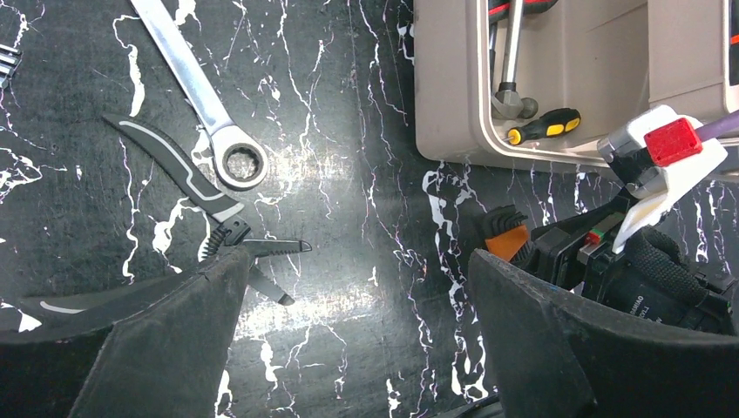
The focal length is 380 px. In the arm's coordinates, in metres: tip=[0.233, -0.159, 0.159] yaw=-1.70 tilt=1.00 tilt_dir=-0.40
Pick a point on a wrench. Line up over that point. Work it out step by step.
Wrench: pixel (232, 141)
Where the gripper would land: (283, 248)
Error right in the image ≈ -0.039 m
Error up in the image ≈ 0.074 m
Image right, in the arm's axes = (cos(yaw), sin(yaw)) = (cos(-1.70), sin(-1.70)) = (-0.129, -0.992)
Image up, in the arm's axes = (-sin(yaw), cos(yaw)) = (0.992, -0.129)
Move = error right × image right + error up × image up = -0.039 × (-0.129, -0.992) + 0.074 × (0.992, -0.129) = (0.078, 0.029) m
Goal = tip + move = (0.233, -0.159) + (0.078, 0.029) = (0.311, -0.130) m
Distance to move = √(0.078² + 0.029²) = 0.083 m
Already lined up (within 0.02 m)? 0.083 ≥ 0.02, so no
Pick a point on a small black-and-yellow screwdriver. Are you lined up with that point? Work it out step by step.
Small black-and-yellow screwdriver: pixel (558, 121)
Where the gripper would land: (283, 248)
Error right in the image ≈ 0.257 m
Error up in the image ≈ 0.122 m
Image right, in the arm's axes = (cos(yaw), sin(yaw)) = (cos(-1.70), sin(-1.70)) = (-0.129, -0.992)
Image up, in the arm's axes = (-sin(yaw), cos(yaw)) = (0.992, -0.129)
Move = error right × image right + error up × image up = 0.257 × (-0.129, -0.992) + 0.122 × (0.992, -0.129) = (0.088, -0.271) m
Goal = tip + move = (0.233, -0.159) + (0.088, -0.271) = (0.321, -0.430) m
Distance to move = √(0.088² + (-0.271)²) = 0.285 m
Lined up (within 0.02 m)? 0.285 ≥ 0.02, so no
